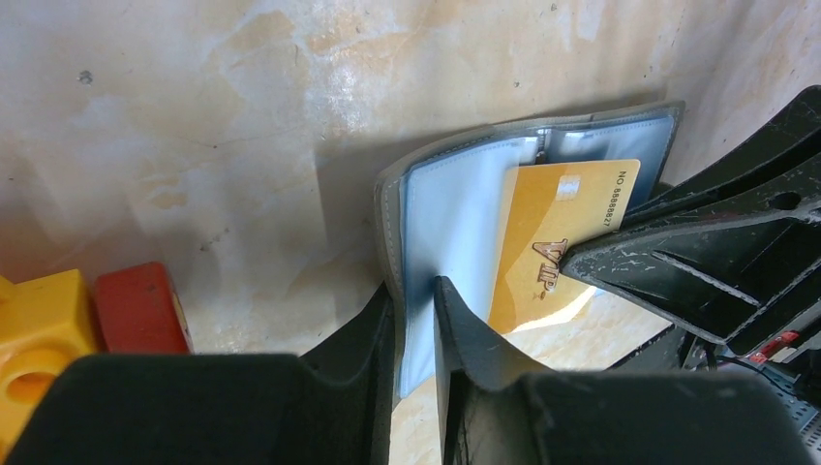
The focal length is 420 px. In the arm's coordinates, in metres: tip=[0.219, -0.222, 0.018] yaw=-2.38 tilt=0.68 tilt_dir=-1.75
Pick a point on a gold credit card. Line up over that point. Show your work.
Gold credit card: at (568, 198)
Spot straight below the gripper: (417, 286)
Gap right in the picture ≈ 0.065 m
Gap up in the picture ≈ 0.023 m
Picture right, in the arm's axes = (cos(yaw), sin(yaw)) = (cos(-2.38), sin(-2.38)) = (-0.724, -0.690)
Picture up, in the arm's axes = (-sin(yaw), cos(yaw)) = (0.690, -0.724)
Move = gap right * picture right + gap up * picture up = 0.065 * (-0.724, -0.690) + 0.023 * (0.690, -0.724) = (-0.031, -0.062) m
Target = tip + move = (0.219, -0.222) + (-0.031, -0.062) = (0.188, -0.284) m
Distance to move = sqrt((-0.031)^2 + (-0.062)^2) = 0.069 m
Already lined up (within 0.02 m)? 0.069 >= 0.02, so no
